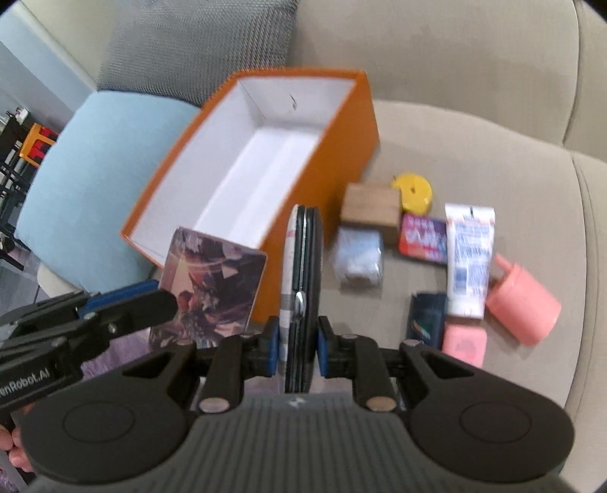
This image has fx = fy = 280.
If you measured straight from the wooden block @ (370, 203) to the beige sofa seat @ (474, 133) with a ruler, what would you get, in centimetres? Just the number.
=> 24.7
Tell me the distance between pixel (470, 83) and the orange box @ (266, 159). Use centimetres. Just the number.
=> 35.6
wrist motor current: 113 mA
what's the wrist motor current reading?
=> the wrist motor current is 113 mA.
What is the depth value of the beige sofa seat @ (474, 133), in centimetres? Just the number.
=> 35.0
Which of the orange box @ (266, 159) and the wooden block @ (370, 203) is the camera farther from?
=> orange box
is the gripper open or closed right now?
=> it's closed around a thin dark object.
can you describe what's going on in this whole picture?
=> a black gripper is holding a slim dark item above a beige sofa, next to an open box that's orange outside and white inside. a bunch of small things are spread on the seat, like a white tube, a pink cup and a yellow round thing. there's also a blue cushion and a grey one off to the upper left.
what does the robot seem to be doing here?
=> putting small items into the box
